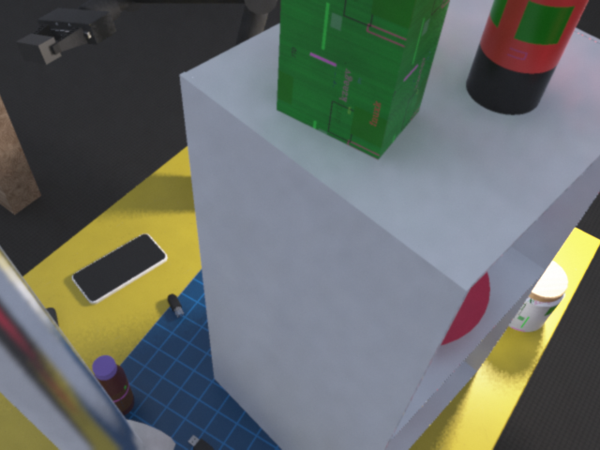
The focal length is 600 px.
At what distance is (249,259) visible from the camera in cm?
58.1

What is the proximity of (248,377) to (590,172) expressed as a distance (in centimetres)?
47.7

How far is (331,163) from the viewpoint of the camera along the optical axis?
431mm

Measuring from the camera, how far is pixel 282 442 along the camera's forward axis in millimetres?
848

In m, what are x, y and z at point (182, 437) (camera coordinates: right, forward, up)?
(-0.171, 0.873, -0.308)

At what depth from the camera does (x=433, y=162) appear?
0.44 m

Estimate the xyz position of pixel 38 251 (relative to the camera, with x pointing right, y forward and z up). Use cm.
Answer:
(-86.1, 197.5, -8.8)

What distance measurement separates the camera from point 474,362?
3.128ft

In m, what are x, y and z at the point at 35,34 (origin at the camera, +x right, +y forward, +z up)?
(-0.506, 1.144, 0.364)

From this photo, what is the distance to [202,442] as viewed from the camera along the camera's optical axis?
2.830ft

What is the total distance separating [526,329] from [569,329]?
1.04m

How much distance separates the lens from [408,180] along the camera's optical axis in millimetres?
425

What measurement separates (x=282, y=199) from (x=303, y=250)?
49mm

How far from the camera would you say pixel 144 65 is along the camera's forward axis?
2.61 meters

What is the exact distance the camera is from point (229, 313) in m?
0.71

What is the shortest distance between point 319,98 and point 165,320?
656 mm

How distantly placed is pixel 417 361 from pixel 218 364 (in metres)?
0.47
